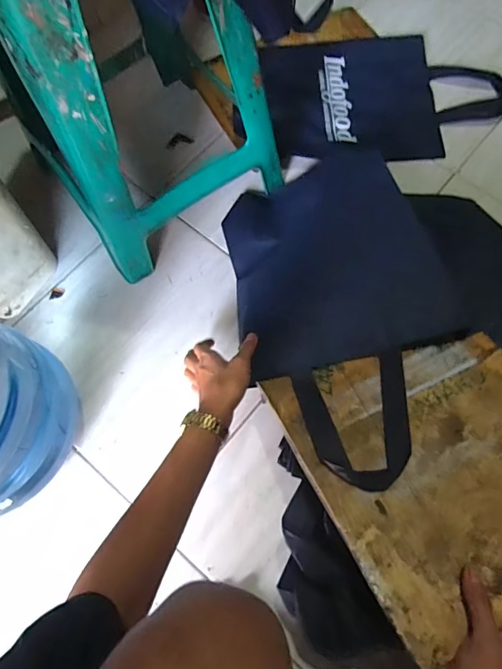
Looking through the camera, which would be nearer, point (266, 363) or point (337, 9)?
point (266, 363)

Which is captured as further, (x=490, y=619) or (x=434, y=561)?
(x=434, y=561)

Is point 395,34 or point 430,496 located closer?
point 430,496

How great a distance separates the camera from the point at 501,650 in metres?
0.342

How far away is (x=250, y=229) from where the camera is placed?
0.749 metres

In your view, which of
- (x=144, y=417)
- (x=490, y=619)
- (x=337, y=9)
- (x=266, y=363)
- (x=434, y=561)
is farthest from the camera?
(x=337, y=9)

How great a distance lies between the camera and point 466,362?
52.1 cm

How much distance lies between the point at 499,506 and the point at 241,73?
1.968 ft

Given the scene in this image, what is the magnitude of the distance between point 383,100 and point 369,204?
0.328 meters

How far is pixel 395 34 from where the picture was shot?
0.926m

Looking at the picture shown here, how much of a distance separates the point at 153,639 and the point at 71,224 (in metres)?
0.722

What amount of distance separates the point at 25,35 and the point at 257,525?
633 millimetres

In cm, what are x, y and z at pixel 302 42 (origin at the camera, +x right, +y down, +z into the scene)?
(10.9, -61.3, 90.6)

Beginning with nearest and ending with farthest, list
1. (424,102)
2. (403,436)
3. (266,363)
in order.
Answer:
(403,436), (266,363), (424,102)

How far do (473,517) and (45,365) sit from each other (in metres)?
0.549

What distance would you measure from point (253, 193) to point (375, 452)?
521 mm

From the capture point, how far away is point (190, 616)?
0.734 ft

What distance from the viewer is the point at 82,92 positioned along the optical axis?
1.537 feet

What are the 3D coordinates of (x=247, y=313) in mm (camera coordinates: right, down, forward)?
(-5, -31, 649)

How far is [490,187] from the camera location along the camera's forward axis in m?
0.783

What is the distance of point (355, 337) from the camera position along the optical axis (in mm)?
580

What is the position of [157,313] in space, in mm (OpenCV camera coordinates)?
(-159, -36, 728)

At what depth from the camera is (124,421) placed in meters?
0.678
